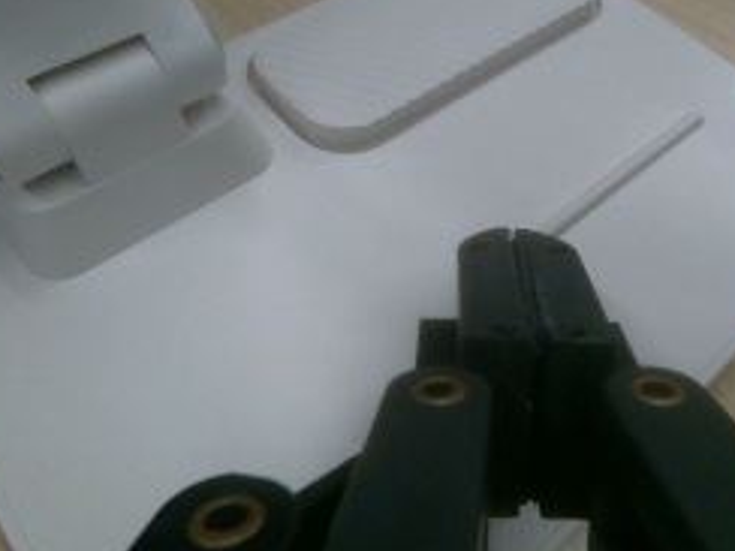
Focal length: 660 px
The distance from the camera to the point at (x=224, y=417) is 106mm.
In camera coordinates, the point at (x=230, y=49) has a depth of 150mm.
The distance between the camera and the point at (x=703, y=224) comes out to 122mm.
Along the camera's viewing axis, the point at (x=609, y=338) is 74mm out.
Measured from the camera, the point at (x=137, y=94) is 108mm away.
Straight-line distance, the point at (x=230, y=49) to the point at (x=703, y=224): 109mm.
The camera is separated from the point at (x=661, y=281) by 116mm.
